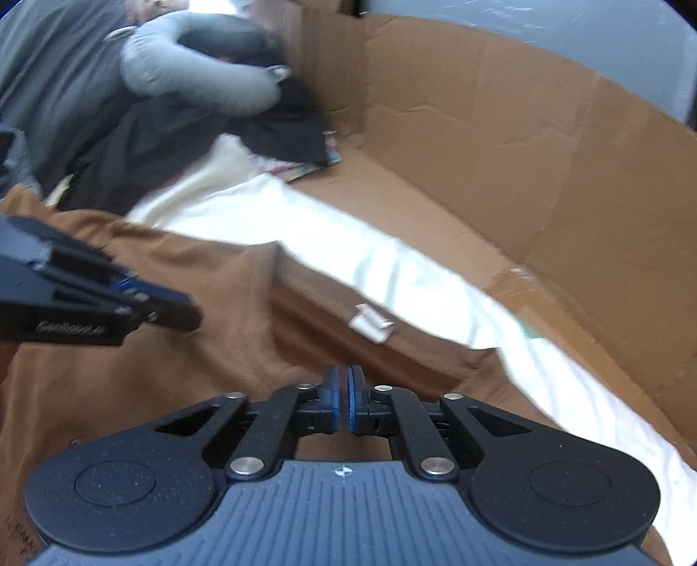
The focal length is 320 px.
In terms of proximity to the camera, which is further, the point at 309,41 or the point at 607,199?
the point at 309,41

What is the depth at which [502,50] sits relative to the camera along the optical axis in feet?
0.688

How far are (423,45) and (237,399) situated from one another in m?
0.385

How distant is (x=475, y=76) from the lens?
0.824 ft

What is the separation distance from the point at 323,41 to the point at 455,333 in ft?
1.474

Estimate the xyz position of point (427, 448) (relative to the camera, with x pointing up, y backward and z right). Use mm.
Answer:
(-33, -64, 18)

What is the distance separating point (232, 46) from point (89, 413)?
51.5 cm

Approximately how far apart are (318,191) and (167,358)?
0.272m

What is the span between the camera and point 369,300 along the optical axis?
0.242 meters

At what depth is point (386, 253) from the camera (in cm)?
28.3

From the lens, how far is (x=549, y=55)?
0.176 metres

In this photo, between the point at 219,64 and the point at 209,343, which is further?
the point at 219,64

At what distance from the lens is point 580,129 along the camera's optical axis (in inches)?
7.49

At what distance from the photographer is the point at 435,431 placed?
0.070 metres

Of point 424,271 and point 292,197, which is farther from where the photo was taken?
point 292,197

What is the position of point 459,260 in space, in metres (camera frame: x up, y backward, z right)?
(0.037, -0.315, 0.115)

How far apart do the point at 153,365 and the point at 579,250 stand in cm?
37.1

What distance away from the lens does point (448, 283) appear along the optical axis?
0.888 ft

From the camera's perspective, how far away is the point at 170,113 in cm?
28.8

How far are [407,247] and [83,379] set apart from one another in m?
0.314

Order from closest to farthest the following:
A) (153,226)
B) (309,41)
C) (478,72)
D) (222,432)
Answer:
(222,432)
(478,72)
(153,226)
(309,41)

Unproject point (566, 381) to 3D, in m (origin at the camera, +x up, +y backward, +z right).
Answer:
(-0.067, -0.208, 0.175)

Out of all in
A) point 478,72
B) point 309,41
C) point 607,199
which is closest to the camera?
point 607,199
